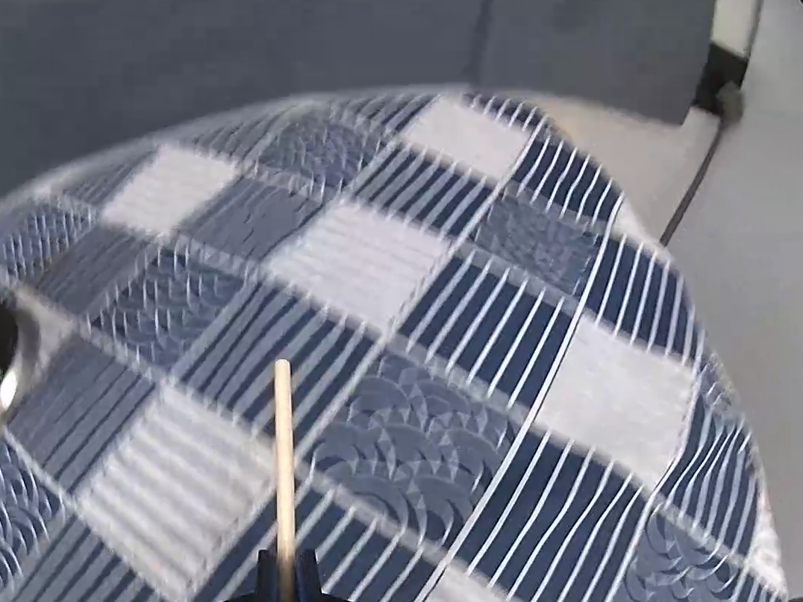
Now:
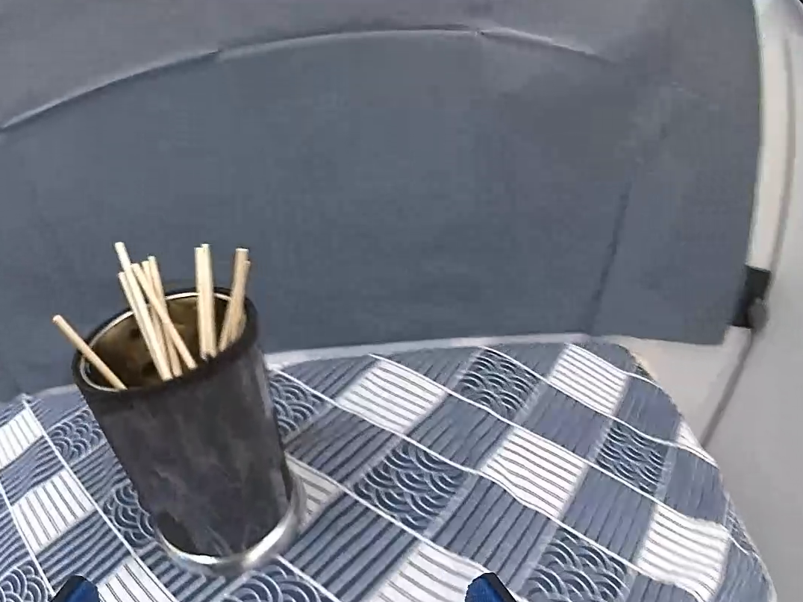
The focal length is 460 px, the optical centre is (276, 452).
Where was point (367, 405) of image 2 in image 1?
[133, 206]
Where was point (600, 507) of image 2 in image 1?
[463, 321]
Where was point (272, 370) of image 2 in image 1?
[40, 195]
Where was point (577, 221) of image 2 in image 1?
out of view
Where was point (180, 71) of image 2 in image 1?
out of view
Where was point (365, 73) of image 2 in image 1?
out of view
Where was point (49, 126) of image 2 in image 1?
out of view
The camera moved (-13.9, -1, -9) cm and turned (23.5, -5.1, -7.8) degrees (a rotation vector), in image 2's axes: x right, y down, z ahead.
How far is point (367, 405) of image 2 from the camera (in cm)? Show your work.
In image 1: (133, 206)
Lens distortion: too large to triangulate
Estimated depth: about 41.3 cm
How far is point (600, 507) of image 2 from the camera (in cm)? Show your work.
In image 1: (463, 321)
Lens distortion: too large to triangulate
Estimated depth: about 29.2 cm
